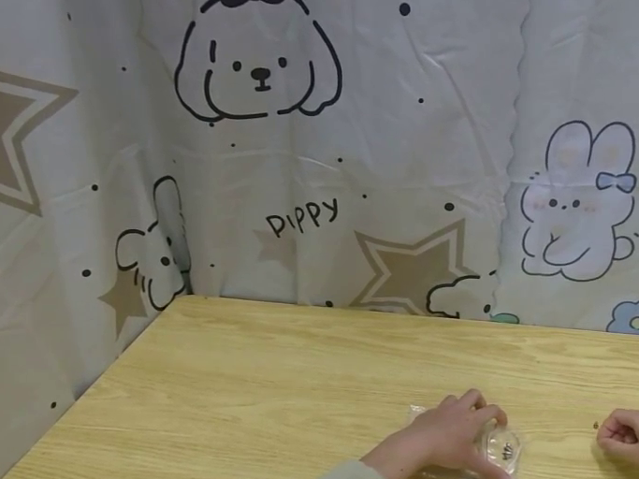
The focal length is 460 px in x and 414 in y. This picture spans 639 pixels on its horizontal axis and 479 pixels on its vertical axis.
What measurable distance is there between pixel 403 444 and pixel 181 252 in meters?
0.55

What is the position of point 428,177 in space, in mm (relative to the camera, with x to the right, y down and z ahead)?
(145, -93, 610)

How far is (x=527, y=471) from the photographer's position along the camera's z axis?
45.8 centimetres

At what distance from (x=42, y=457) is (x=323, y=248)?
16.83 inches

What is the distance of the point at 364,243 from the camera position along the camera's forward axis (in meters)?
0.69

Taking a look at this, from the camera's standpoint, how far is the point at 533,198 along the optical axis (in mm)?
596

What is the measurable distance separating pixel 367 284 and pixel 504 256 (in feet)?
0.71

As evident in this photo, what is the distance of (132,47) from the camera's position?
26.54 inches

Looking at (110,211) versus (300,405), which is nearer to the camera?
(300,405)

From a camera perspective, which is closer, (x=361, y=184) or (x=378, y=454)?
(x=378, y=454)

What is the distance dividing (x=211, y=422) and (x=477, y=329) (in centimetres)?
39.7

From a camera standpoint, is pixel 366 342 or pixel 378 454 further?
pixel 366 342

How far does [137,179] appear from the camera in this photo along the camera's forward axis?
733 millimetres

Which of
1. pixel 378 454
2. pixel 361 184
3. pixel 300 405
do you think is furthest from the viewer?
pixel 361 184

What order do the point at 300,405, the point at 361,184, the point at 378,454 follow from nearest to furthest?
the point at 378,454 → the point at 300,405 → the point at 361,184

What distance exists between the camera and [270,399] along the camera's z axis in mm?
601

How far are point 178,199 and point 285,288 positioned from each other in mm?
223

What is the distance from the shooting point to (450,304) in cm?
70.4

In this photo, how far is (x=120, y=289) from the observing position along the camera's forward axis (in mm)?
708

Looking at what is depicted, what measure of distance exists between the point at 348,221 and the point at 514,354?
0.33 metres

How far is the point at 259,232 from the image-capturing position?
2.495ft

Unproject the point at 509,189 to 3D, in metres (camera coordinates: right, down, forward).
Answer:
(0.255, -0.078, 0.595)

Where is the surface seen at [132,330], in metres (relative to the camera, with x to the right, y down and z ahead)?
(-0.268, 0.150, 0.736)
